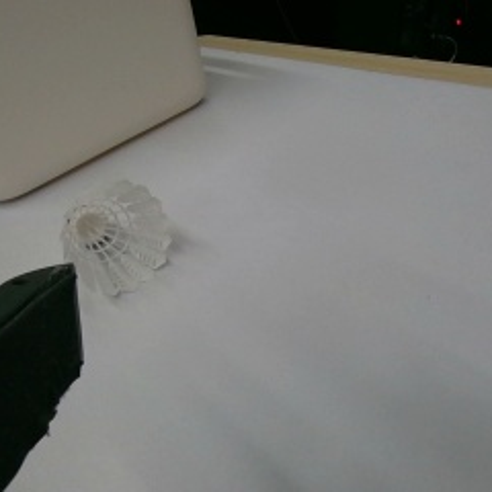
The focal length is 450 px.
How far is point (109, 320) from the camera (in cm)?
24.5
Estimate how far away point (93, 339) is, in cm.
23.7
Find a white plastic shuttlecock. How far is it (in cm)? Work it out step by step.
Location: (109, 251)
Opposite edges: (94, 194), (138, 282)
Size in pixels = √((138 − 94)² + (282 − 194)²) = 98 px
Real size ≈ 5.9 cm
Depth = focal length × real size ÷ size in pixels = 450 × 5.9 ÷ 98 = 27.1 cm
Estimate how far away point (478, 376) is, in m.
0.182
